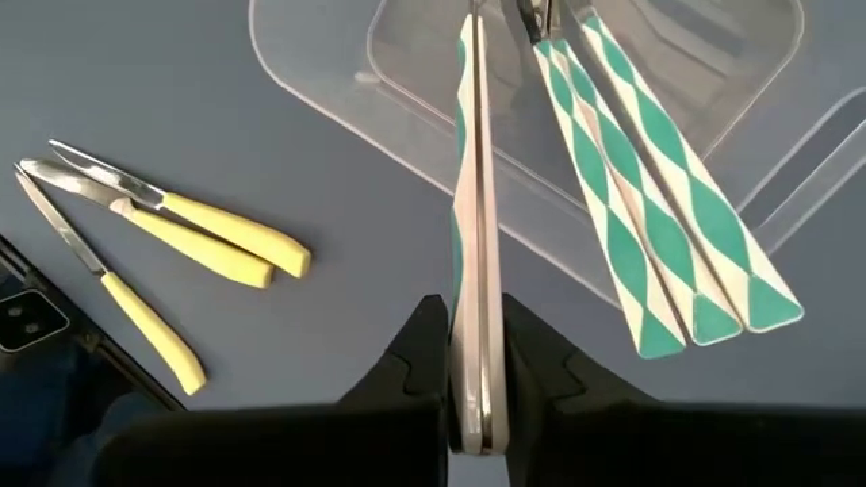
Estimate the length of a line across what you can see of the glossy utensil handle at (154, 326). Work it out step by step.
Real span ≈ 11.2 cm
Edge pixels: (112, 271), (200, 386)
Span in the image = √((200 - 112)² + (386 - 271)²) = 145 px
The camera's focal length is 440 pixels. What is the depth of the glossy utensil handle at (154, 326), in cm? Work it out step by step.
Depth = focal length · real span / span in the image = 440 · 11.2 / 145 = 34.0 cm
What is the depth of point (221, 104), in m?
0.271
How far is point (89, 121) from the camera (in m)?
0.308
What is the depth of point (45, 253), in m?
0.351
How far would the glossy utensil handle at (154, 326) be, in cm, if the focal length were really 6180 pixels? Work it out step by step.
Depth = focal length · real span / span in the image = 6180 · 11.2 / 145 = 477.4 cm
